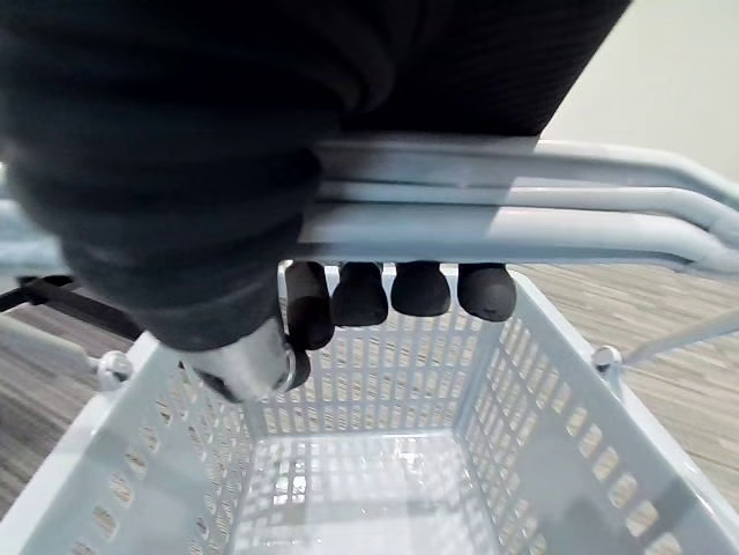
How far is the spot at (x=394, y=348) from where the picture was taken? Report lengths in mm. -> 320 millimetres
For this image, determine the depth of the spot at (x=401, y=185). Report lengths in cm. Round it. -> 7 centimetres
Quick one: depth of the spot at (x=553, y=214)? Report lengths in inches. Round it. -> 3 inches
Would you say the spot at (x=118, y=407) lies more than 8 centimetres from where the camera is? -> yes
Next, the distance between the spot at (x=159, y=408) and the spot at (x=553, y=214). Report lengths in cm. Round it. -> 21 centimetres
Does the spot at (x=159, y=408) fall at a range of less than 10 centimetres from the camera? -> no
